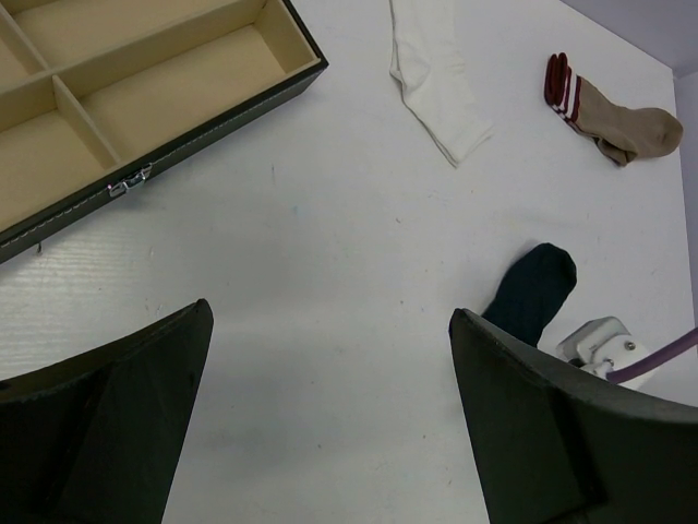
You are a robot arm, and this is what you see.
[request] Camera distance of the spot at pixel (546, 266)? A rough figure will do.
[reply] 49 centimetres
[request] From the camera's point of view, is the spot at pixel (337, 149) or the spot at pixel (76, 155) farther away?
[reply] the spot at pixel (337, 149)
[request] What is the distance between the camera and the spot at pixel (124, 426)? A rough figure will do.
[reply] 9 centimetres
